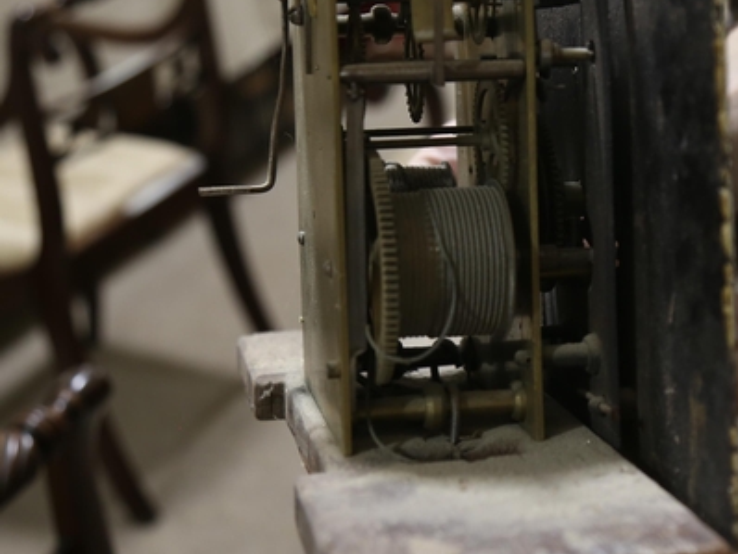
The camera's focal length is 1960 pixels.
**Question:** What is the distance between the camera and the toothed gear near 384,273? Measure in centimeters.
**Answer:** about 66.8 cm

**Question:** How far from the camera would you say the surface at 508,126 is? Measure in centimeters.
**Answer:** about 70.4 cm

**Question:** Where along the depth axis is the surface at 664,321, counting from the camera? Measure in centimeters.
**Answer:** about 66.8 cm

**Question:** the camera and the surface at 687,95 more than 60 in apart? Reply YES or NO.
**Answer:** NO

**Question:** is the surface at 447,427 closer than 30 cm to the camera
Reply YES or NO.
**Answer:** NO

